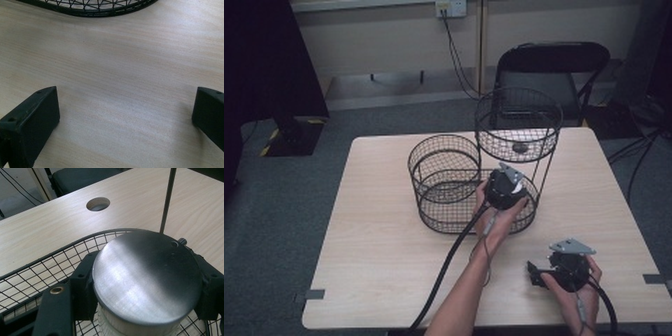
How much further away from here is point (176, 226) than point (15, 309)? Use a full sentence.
Subtracting the depth of point (15, 309) from that of point (176, 226) gives 0.052 m.
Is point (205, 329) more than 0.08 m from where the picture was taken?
Yes
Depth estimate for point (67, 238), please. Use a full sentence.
Point (67, 238) is at a depth of 0.265 m.
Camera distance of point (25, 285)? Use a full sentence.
Point (25, 285) lies at roughly 0.216 m from the camera.
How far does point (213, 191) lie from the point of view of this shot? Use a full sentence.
The depth of point (213, 191) is 0.291 m.
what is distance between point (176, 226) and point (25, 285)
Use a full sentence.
The distance of point (176, 226) from point (25, 285) is about 0.244 m.
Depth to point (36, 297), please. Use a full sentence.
Point (36, 297) is at a depth of 0.198 m.
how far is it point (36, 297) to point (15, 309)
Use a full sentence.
As the crow flies, point (36, 297) to point (15, 309) is 0.026 m.
